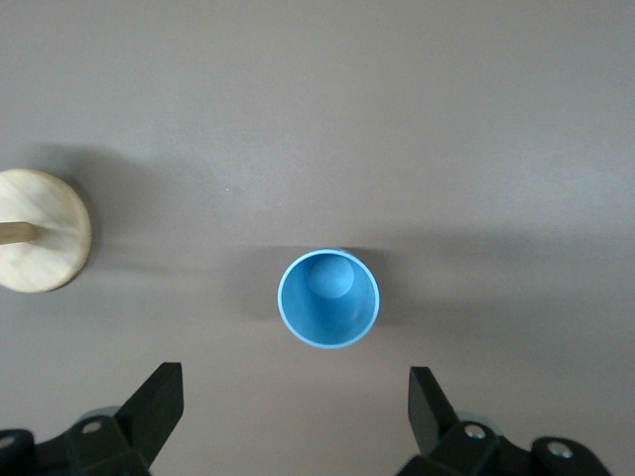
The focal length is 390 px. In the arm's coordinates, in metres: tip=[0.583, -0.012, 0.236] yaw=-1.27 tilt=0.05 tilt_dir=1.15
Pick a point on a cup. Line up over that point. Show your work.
Cup: pixel (327, 292)
Going straight down, the gripper lands at: (320, 289)
Offset right in the picture ≈ 0.008 m
Offset up in the picture ≈ -0.004 m
Picture right, in the arm's axes = (cos(yaw), sin(yaw)) = (cos(-1.27), sin(-1.27)) = (0.296, -0.955)
Picture up, in the arm's axes = (-sin(yaw), cos(yaw)) = (0.955, 0.296)
Move = offset right × picture right + offset up × picture up = 0.008 × (0.296, -0.955) + (-0.004) × (0.955, 0.296) = (-0.001, -0.009) m
Target = tip + move = (0.583, -0.012) + (-0.001, -0.009) = (0.582, -0.021) m
Length of the move = √((-0.001)² + (-0.009)²) = 0.009 m
Lined up already (within 0.02 m)? 0.009 < 0.02, so yes
